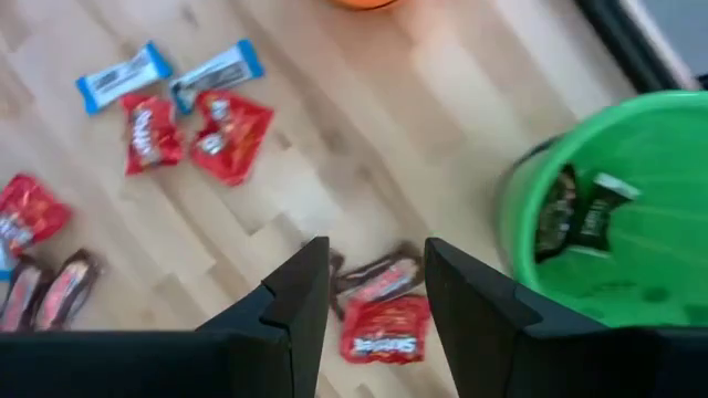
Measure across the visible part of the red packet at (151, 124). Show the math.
Real span ~ 6.5 cm
Edge pixels: (150, 96), (154, 165)
Span in the image = sqrt((154 - 150)**2 + (165 - 96)**2) = 69 px
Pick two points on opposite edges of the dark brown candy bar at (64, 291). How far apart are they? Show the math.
Real span ~ 3.4 cm
Edge pixels: (52, 284), (83, 303)
Span in the image = sqrt((83 - 52)**2 + (303 - 284)**2) = 36 px
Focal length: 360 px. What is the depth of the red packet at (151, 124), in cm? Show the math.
Depth = focal length * real span / span in the image = 360 * 6.5 / 69 = 33.9 cm
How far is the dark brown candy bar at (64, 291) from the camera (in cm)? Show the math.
Depth = focal length * real span / span in the image = 360 * 3.4 / 36 = 34.0 cm
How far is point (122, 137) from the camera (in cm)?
35.0
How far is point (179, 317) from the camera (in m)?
0.365
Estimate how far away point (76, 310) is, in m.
0.367
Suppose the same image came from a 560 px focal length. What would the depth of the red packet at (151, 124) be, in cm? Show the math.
Depth = focal length * real span / span in the image = 560 * 6.5 / 69 = 52.8 cm
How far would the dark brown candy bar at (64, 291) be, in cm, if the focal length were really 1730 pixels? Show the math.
Depth = focal length * real span / span in the image = 1730 * 3.4 / 36 = 163.4 cm
